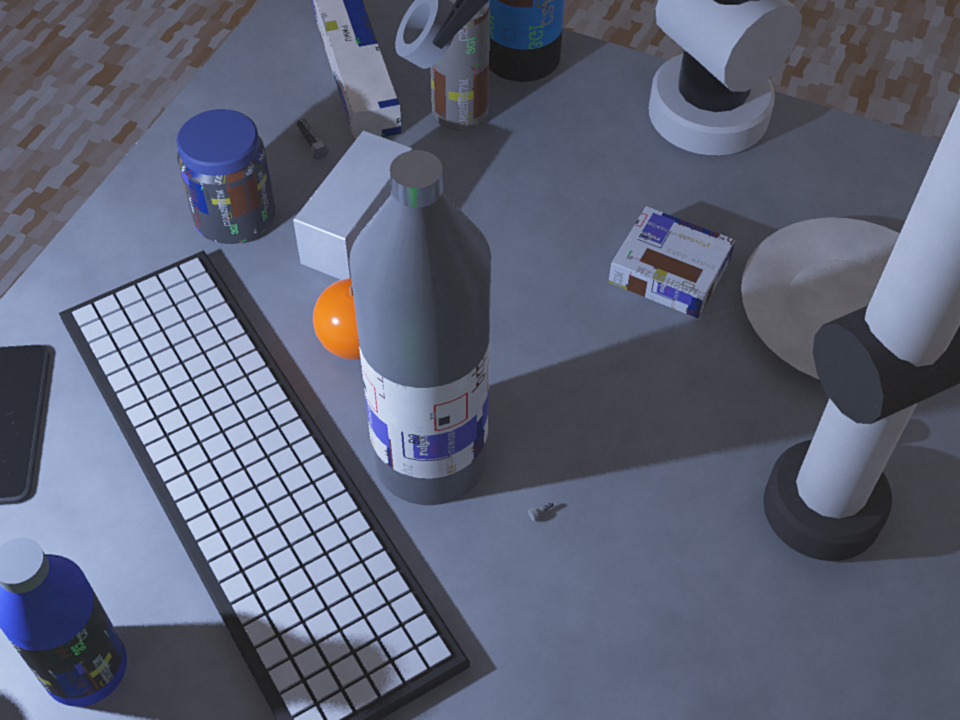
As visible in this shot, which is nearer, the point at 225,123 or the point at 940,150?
the point at 940,150

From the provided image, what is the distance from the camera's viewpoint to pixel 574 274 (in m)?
1.07

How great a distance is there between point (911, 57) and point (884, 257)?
130.6cm

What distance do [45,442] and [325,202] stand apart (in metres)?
0.29

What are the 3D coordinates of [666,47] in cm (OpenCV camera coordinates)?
(33.3, -55.7, 223.8)

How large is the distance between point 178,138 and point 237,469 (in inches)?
11.21

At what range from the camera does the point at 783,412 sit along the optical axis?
0.99 m

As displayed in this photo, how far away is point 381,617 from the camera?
2.852ft

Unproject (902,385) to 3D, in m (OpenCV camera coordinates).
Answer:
(0.250, 0.015, 0.744)

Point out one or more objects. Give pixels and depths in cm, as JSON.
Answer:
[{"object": "bottle", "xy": [424, 336], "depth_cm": 77.0}, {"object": "can", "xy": [463, 76], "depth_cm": 111.7}]

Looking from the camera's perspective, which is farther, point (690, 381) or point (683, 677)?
point (690, 381)

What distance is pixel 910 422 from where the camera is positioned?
38.85 inches

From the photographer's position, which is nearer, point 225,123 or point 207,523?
point 207,523

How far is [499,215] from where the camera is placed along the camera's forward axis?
1.11 meters

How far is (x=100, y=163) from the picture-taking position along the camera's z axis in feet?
6.76

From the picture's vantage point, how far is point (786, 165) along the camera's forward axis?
115.1 cm

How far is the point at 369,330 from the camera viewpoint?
0.79 metres

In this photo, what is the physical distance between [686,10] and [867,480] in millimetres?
449
